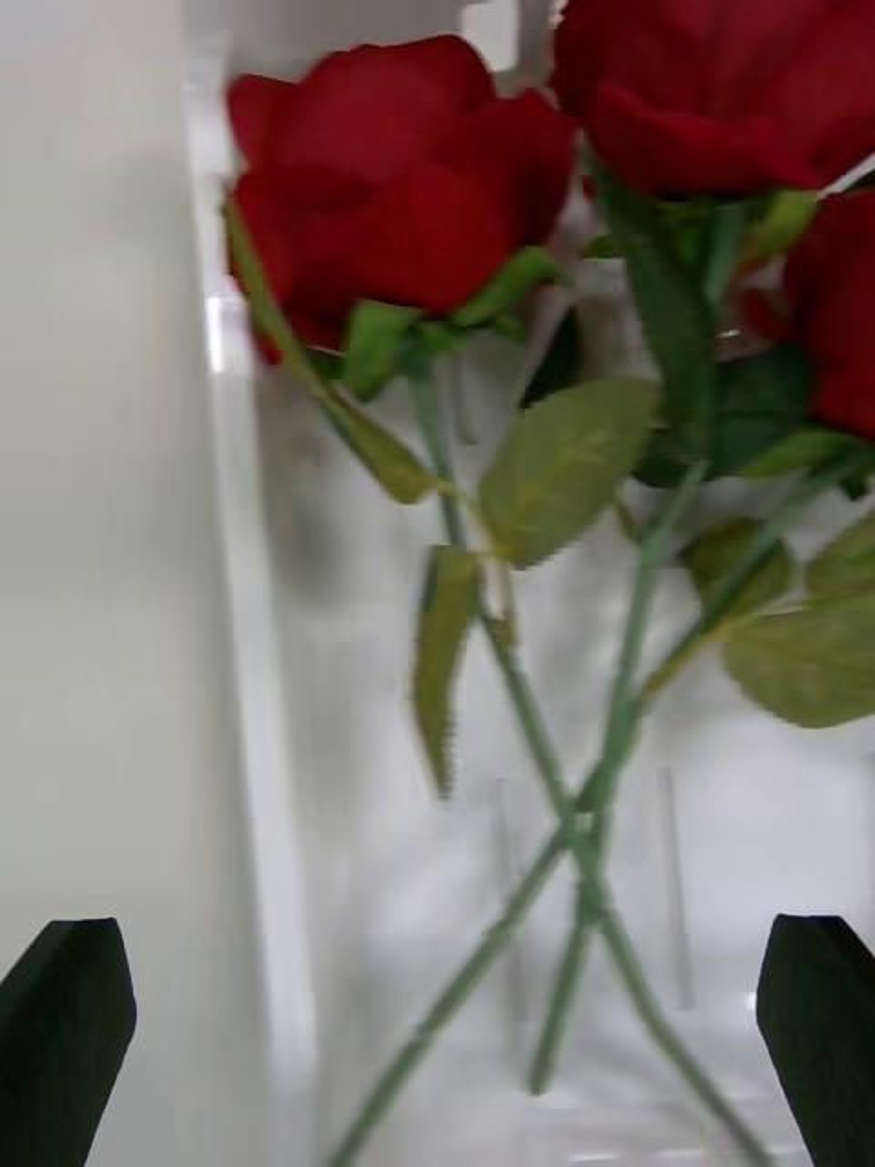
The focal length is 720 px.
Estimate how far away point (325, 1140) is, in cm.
19.3
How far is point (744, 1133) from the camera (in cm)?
19.9
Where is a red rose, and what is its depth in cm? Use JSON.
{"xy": [420, 172], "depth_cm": 15.1}
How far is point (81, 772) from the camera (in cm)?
23.8
